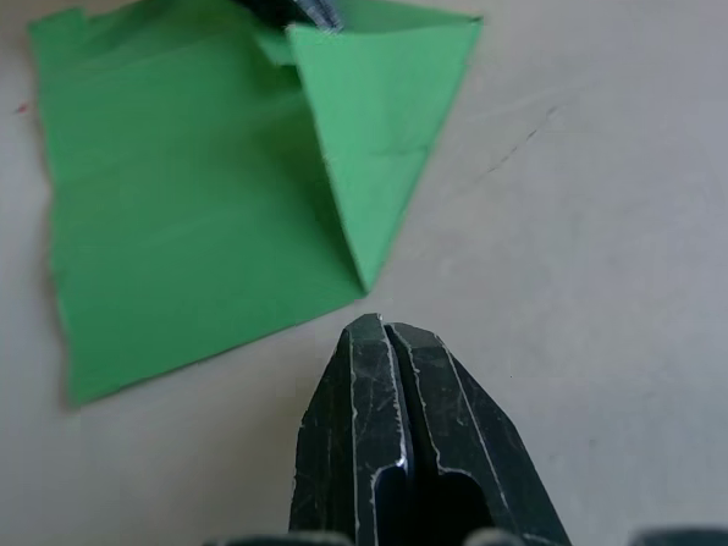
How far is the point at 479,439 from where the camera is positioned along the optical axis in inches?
2.46

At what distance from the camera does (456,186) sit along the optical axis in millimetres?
135

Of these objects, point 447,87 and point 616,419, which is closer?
point 616,419

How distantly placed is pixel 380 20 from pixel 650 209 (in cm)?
10.6

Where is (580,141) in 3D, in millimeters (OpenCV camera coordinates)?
(62, -38, 137)

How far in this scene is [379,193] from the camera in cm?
13.2

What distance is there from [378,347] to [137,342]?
74 millimetres

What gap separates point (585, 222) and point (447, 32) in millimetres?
82

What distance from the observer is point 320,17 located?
0.518ft

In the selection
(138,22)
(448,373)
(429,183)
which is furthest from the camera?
(138,22)

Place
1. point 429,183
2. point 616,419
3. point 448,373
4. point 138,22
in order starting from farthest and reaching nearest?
point 138,22 > point 429,183 > point 616,419 > point 448,373

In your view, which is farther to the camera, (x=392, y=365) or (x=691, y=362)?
(x=691, y=362)

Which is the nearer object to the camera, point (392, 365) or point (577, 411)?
point (392, 365)

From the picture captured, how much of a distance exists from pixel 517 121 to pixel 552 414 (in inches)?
3.40

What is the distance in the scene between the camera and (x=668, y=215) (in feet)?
0.400

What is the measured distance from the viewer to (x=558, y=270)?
0.389 feet

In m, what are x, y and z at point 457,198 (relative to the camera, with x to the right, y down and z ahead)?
(0.026, -0.021, 0.133)

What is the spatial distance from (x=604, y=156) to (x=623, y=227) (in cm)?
2.4

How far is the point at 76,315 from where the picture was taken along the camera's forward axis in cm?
12.7

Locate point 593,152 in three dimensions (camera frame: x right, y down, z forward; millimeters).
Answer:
(64, -34, 135)

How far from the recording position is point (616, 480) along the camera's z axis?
0.306 ft

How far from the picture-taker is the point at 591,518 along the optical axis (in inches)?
3.57

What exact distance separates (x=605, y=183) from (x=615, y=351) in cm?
4.8
